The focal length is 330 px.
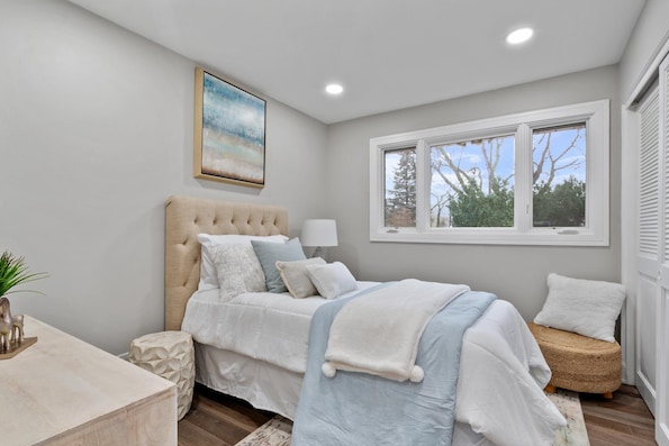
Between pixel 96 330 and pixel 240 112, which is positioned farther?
pixel 240 112

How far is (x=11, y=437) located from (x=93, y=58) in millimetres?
2214

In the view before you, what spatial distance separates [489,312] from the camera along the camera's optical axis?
190cm

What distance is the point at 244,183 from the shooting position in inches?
123

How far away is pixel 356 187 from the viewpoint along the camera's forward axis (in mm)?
4018

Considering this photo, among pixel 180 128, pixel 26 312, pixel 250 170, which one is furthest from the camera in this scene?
pixel 250 170

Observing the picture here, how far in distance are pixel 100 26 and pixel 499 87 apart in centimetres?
318

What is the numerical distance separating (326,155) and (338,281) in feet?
7.41

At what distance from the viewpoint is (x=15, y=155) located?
183 centimetres

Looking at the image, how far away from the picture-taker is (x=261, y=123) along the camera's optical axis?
10.7 feet

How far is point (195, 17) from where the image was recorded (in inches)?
85.3

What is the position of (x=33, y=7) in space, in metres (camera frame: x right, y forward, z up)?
(-1.67, 1.91, 1.20)

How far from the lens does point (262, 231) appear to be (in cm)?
319

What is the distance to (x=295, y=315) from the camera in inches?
79.8

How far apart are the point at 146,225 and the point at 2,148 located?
33.0 inches

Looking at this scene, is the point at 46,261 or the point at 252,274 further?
the point at 252,274

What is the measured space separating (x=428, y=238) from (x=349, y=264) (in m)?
1.04

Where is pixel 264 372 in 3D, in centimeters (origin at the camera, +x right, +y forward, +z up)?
(-44, 213, -95)

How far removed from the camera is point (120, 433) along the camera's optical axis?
855 mm

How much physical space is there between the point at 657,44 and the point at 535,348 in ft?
6.09

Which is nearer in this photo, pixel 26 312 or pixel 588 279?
pixel 26 312

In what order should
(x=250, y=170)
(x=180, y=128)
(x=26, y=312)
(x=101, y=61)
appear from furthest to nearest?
(x=250, y=170)
(x=180, y=128)
(x=101, y=61)
(x=26, y=312)

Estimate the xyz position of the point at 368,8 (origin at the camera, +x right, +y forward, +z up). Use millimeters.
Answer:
(209, 2052, 1319)
